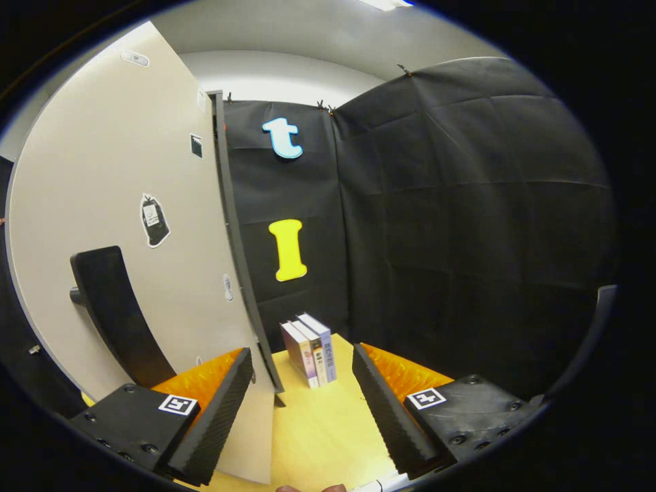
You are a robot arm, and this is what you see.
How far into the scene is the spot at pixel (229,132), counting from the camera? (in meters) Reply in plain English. Measured from the camera, the spot at pixel (229,132) is 0.835 m away.
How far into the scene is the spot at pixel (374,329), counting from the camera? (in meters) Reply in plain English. Measured from the camera, the spot at pixel (374,329) is 1.127 m away.
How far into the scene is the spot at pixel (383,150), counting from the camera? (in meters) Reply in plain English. Measured from the camera, the spot at pixel (383,150) is 0.911 m away.
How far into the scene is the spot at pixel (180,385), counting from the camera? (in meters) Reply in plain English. Measured from the camera, the spot at pixel (180,385) is 0.070 m away.
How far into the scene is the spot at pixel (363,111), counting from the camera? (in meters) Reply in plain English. Measured from the camera, the spot at pixel (363,111) is 0.924 m away.
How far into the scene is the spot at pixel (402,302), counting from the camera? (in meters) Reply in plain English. Measured from the camera, the spot at pixel (402,302) is 0.971 m away.
